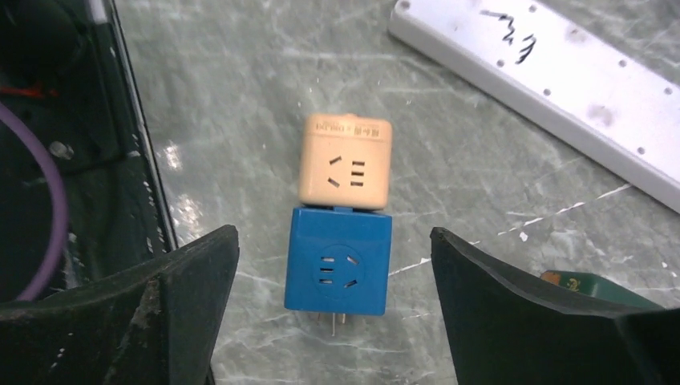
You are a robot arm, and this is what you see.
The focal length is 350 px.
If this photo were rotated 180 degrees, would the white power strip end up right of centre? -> no
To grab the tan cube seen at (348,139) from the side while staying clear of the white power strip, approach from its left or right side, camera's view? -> left
